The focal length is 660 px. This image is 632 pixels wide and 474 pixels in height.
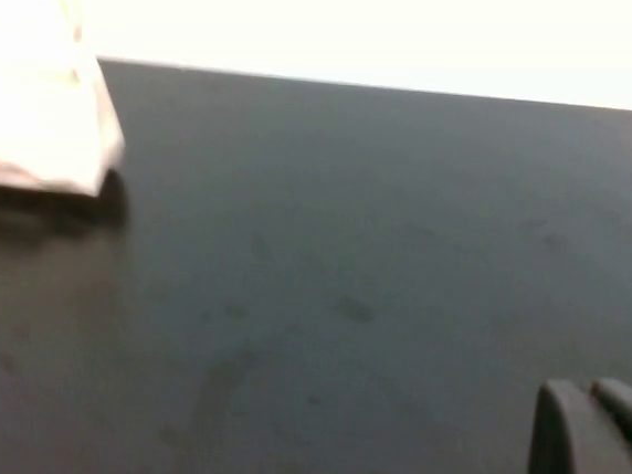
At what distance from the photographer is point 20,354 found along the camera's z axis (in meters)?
0.25

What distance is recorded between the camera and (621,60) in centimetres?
53.0

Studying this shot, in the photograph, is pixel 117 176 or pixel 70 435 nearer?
pixel 70 435

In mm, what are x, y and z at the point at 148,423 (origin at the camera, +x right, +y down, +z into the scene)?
(-60, 67, 238)

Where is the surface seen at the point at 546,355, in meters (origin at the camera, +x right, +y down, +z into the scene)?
(0.101, 0.052, 0.295)

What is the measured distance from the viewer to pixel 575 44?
1.718 feet

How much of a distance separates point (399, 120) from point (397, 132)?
1.7 cm

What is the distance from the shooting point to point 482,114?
47.7 centimetres

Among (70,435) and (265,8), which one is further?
(265,8)

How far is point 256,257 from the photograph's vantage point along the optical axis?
317mm

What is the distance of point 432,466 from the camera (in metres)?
0.24

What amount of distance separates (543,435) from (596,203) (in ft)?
1.07

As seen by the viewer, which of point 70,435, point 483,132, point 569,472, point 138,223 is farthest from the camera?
point 483,132

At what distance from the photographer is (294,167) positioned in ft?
1.27

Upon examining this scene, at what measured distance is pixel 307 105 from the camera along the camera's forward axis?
1.477 feet

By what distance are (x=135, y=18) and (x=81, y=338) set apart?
329 mm

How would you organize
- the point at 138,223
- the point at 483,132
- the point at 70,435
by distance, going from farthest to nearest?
the point at 483,132 > the point at 138,223 > the point at 70,435

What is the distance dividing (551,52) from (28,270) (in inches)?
16.52

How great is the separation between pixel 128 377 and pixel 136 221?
0.10m

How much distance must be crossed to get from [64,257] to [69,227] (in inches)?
0.90

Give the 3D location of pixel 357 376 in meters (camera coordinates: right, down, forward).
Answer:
(0.017, 0.056, 0.269)

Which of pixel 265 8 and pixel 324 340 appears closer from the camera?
pixel 324 340

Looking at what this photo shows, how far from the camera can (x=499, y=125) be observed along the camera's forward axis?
0.47m
